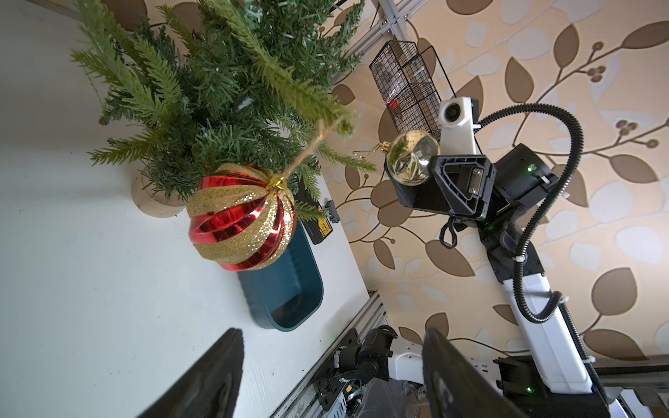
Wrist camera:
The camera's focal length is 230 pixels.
A scanner reads this picture one horizontal line at a time, beginning with the top line. Which of the red-and-gold striped ball located at (240, 212) or the shiny gold ball located at (414, 147) does it reach first?

the shiny gold ball

With y measured upward from the image's bottom edge, which of the shiny gold ball located at (414, 147) or the red-and-gold striped ball located at (240, 212) comes first when sorting by y descending?

the shiny gold ball

Looking at a see-through print of this image from behind, is the shiny gold ball located at (414, 147) to the right or left of the red-and-gold striped ball located at (240, 212)?

left

Held up as a printed transparency and seen from its printed side, which side of the red-and-gold striped ball located at (240, 212) would the shiny gold ball located at (414, 147) be on, right or left?

right

